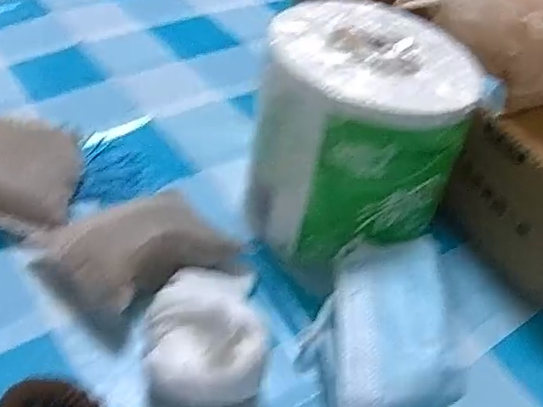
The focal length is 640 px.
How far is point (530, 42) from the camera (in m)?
0.356
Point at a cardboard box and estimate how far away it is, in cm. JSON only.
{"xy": [514, 202], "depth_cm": 28.7}
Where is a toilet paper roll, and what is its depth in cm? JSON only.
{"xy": [368, 94], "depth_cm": 23.7}
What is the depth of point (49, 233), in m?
0.284
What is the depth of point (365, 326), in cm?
24.8
